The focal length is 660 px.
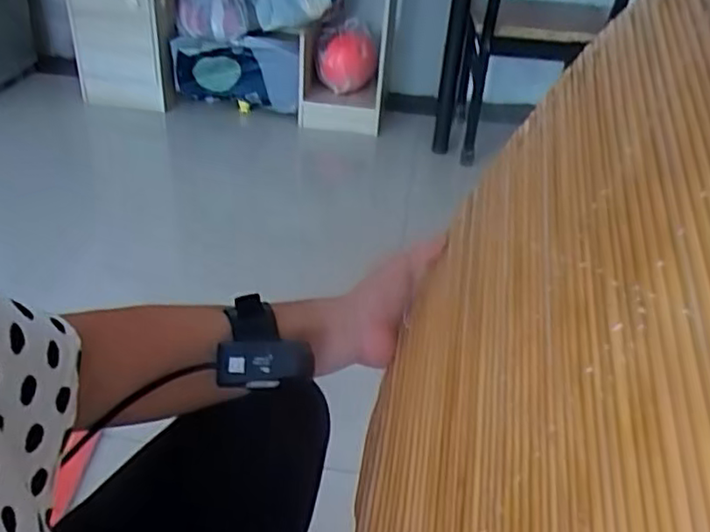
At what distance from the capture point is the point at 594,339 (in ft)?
1.168

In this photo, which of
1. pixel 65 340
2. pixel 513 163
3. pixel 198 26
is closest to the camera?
pixel 65 340

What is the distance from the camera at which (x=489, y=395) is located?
417mm

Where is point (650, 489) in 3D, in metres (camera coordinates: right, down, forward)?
(0.127, 0.096, 0.283)

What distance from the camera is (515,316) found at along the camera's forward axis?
0.441 m

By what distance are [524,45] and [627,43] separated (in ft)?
3.739

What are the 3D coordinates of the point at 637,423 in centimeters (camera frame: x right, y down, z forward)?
(13.0, 7.3, 30.5)

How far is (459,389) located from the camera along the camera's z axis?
455mm

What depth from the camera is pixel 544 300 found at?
1.374 feet

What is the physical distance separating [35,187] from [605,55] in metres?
1.984

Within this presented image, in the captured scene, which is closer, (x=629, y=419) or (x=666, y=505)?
(x=666, y=505)

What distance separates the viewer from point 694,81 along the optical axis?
38.6 centimetres

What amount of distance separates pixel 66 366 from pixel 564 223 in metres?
0.336

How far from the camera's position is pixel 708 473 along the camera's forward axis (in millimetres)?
259

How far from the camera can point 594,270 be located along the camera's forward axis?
1.263 ft

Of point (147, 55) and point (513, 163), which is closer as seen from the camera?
point (513, 163)

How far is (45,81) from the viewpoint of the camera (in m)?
1.949

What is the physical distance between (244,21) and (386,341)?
1399 millimetres

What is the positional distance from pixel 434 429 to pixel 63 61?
2043 millimetres

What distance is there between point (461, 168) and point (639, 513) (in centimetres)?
158.4

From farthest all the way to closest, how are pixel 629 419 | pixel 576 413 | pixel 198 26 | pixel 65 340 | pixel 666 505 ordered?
pixel 198 26, pixel 65 340, pixel 576 413, pixel 629 419, pixel 666 505

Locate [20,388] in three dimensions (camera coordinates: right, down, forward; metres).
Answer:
(-0.188, 0.069, 0.372)

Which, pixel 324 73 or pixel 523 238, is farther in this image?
pixel 324 73
